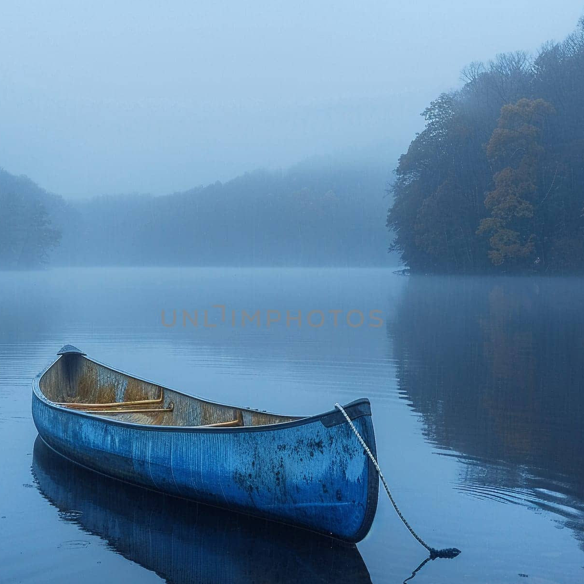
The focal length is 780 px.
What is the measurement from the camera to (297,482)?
794cm

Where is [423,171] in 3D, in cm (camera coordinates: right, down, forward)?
(1213, -1111, 7318)

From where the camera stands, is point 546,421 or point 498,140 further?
point 498,140

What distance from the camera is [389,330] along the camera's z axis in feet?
95.0

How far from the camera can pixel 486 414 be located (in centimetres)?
1424

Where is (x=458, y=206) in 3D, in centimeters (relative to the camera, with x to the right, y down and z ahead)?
(1434, -740, 6843)

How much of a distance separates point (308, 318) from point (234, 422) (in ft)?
80.6

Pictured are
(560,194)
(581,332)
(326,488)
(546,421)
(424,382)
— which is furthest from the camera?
(560,194)

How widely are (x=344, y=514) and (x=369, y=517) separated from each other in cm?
28

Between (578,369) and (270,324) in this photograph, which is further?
(270,324)

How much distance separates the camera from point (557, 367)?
19516 mm

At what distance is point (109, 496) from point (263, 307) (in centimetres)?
3240

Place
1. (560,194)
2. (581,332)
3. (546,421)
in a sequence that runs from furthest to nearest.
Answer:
(560,194)
(581,332)
(546,421)

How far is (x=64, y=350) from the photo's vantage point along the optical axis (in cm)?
1521

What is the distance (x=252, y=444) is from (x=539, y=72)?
68.4 metres

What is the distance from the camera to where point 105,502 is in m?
9.53

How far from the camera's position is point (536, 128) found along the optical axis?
2429 inches

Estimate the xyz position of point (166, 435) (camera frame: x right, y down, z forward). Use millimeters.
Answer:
(-1479, 1688, 9134)

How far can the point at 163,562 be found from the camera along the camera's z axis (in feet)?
25.1

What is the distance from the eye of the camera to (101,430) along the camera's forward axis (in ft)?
33.2

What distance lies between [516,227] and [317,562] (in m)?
58.5

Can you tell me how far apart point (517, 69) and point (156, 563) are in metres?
74.1

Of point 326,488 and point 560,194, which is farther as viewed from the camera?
point 560,194
